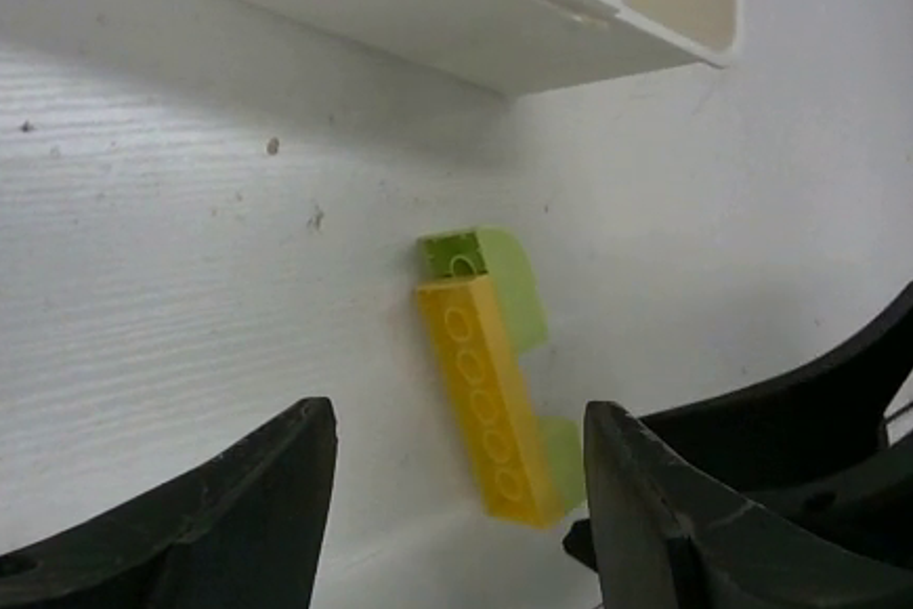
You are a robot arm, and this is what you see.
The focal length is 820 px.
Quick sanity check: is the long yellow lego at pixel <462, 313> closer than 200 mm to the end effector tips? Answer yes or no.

yes

